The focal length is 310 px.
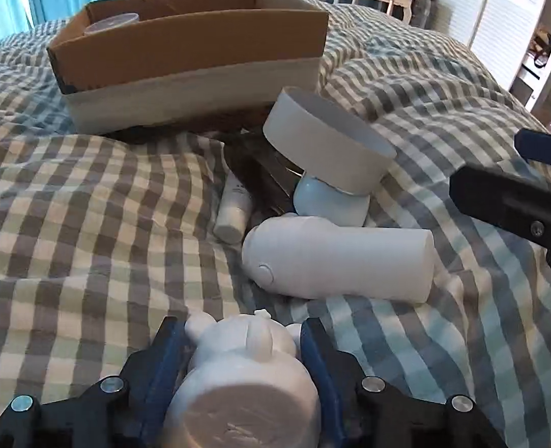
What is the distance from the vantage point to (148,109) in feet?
0.721

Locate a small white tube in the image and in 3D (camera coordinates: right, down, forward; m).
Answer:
(233, 214), at (-0.027, -0.006, 0.202)

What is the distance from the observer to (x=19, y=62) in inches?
11.81

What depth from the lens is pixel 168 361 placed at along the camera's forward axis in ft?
0.274

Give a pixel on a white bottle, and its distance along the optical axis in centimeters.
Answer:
(344,262), 13.8 centimeters

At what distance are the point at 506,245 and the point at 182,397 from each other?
0.510 feet

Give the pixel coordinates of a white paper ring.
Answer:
(328,147)

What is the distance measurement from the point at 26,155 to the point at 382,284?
0.724 feet

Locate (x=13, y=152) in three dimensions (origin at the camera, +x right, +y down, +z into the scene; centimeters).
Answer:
(-16.7, -5.1, 14.7)

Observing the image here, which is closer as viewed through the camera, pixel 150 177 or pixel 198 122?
pixel 150 177

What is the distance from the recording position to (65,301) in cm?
9.5

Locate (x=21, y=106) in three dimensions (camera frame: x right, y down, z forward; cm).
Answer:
(-24.4, -12.4, 21.7)

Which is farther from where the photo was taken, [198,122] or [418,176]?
[198,122]

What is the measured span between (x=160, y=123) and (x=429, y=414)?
255 mm

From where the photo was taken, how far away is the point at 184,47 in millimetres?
195

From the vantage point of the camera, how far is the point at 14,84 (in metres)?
0.239

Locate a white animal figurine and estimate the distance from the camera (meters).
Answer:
(248, 407), 0.072 meters

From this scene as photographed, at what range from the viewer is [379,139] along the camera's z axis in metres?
0.211

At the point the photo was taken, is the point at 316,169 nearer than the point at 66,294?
No

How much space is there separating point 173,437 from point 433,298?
11.3 centimetres

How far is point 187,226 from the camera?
0.604 ft
